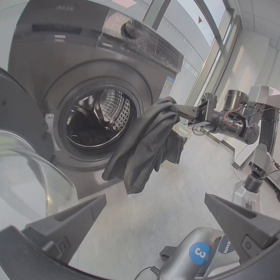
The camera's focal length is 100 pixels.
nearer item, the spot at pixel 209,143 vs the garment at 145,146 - the garment at 145,146
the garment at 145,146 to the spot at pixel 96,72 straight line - 246 mm
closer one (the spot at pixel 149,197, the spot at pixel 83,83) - the spot at pixel 83,83
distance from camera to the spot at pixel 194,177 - 966 mm
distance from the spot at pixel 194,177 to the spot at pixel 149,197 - 581 mm
